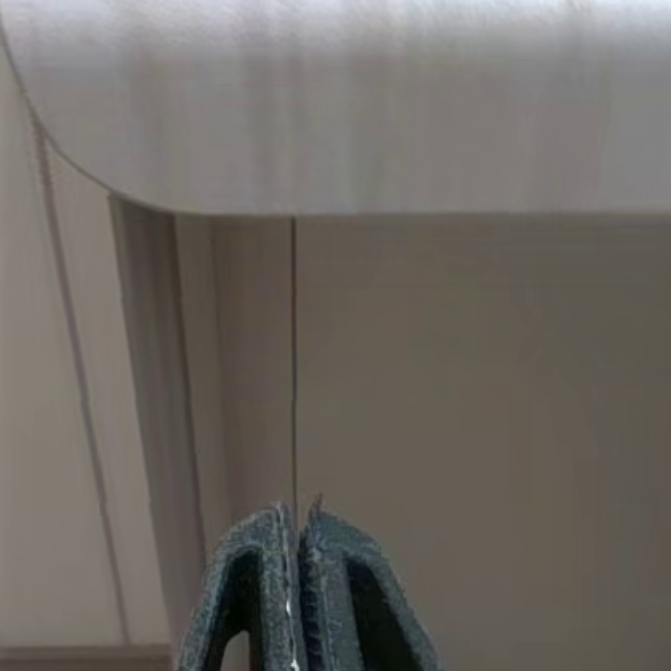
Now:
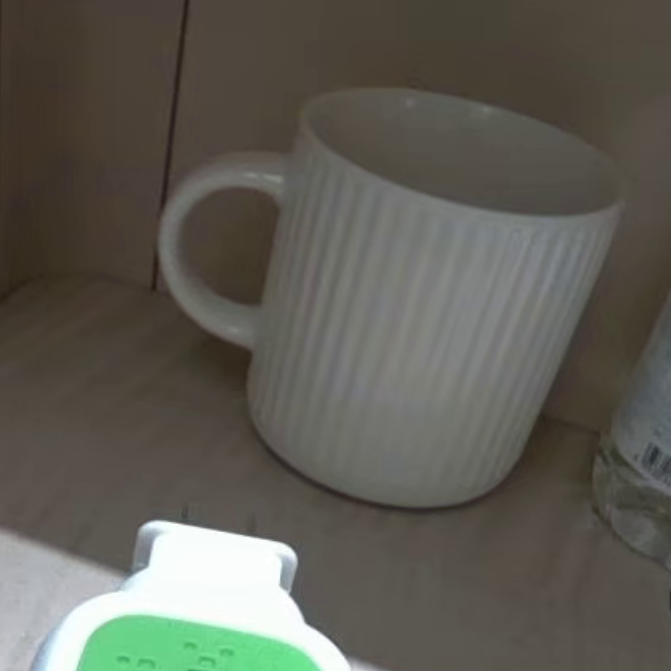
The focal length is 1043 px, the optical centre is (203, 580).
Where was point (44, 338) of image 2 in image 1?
out of view
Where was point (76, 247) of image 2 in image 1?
out of view
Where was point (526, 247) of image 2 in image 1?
out of view
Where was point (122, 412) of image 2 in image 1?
out of view
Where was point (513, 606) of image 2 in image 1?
out of view
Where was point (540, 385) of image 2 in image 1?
out of view
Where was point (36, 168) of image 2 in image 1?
out of view
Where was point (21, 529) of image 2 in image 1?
out of view
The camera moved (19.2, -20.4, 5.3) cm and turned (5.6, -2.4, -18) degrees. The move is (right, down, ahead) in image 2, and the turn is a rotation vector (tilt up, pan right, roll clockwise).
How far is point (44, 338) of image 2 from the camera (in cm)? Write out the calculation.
In image 1: out of view, so can't triangulate
Estimated depth ≈ 35.2 cm
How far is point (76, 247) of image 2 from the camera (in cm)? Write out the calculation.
In image 1: out of view, so can't triangulate
Estimated depth ≈ 37.9 cm
